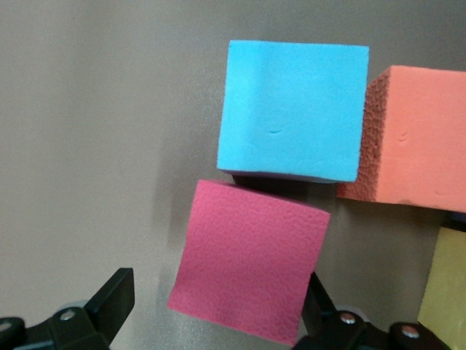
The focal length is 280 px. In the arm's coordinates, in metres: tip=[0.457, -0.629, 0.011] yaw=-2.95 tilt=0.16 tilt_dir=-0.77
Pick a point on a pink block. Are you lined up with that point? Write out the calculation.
Pink block: at (253, 247)
Spot straight below the gripper: (217, 284)
Gap right in the picture ≈ 0.022 m
Gap up in the picture ≈ 0.030 m
Picture right, in the arm's axes = (cos(yaw), sin(yaw)) = (cos(-2.95), sin(-2.95)) = (-0.982, -0.190)
Picture up, in the arm's axes = (-sin(yaw), cos(yaw)) = (0.190, -0.982)
Move = gap right × picture right + gap up × picture up = 0.022 × (-0.982, -0.190) + 0.030 × (0.190, -0.982) = (-0.016, -0.034) m
Target = tip + move = (0.457, -0.629) + (-0.016, -0.034) = (0.441, -0.663) m
Distance to move = √((-0.016)² + (-0.034)²) = 0.038 m
Lined up (within 0.02 m)? 0.038 ≥ 0.02, so no
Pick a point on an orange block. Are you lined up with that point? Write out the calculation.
Orange block: at (413, 147)
Spot straight below the gripper: (217, 284)
Gap right in the picture ≈ 0.090 m
Gap up in the picture ≈ 0.071 m
Picture right, in the arm's axes = (cos(yaw), sin(yaw)) = (cos(-2.95), sin(-2.95)) = (-0.982, -0.190)
Picture up, in the arm's axes = (-sin(yaw), cos(yaw)) = (0.190, -0.982)
Move = gap right × picture right + gap up × picture up = 0.090 × (-0.982, -0.190) + 0.071 × (0.190, -0.982) = (-0.075, -0.087) m
Target = tip + move = (0.457, -0.629) + (-0.075, -0.087) = (0.382, -0.716) m
Distance to move = √((-0.075)² + (-0.087)²) = 0.115 m
Lined up (within 0.02 m)? 0.115 ≥ 0.02, so no
